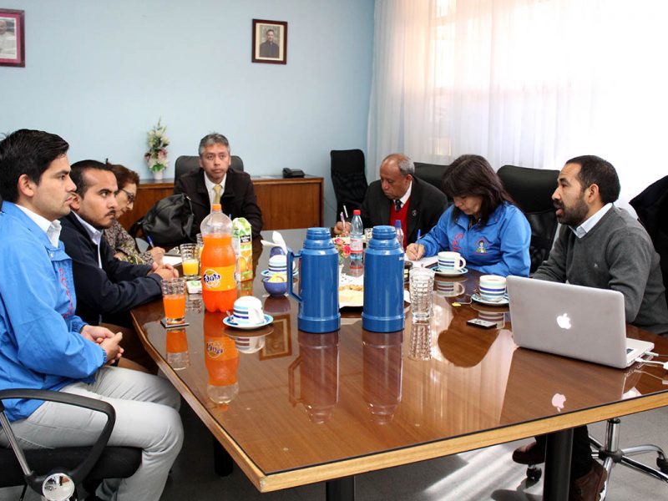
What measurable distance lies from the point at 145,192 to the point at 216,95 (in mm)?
1179

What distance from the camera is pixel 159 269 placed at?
262 centimetres

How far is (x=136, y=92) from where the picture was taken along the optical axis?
18.6 ft

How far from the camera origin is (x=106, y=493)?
2182mm

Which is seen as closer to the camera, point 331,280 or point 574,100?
point 331,280

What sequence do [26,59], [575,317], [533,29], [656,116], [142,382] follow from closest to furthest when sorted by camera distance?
[575,317], [142,382], [656,116], [533,29], [26,59]

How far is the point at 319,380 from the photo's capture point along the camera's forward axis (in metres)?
1.57

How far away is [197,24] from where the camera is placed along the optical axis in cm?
581

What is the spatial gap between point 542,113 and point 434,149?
1270 mm

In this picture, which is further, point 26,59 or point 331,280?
point 26,59

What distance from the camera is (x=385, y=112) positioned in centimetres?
629

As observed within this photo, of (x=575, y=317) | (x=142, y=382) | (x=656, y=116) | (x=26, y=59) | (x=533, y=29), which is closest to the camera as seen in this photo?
(x=575, y=317)

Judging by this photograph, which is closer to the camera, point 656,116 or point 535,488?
point 535,488

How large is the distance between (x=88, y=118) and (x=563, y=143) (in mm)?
3701

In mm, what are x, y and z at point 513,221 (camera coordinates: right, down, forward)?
(754, -121, 2842)

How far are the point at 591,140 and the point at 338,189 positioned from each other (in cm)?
263

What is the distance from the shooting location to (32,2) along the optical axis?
526 centimetres

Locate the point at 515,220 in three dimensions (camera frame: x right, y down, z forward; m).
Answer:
(0.76, -0.13, 2.85)

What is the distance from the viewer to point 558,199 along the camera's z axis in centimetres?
253

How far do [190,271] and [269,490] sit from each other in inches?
64.4

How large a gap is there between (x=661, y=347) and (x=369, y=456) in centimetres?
100

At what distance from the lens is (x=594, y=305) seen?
1.60 m

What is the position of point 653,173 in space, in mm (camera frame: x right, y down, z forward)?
(1736, -420, 3687)
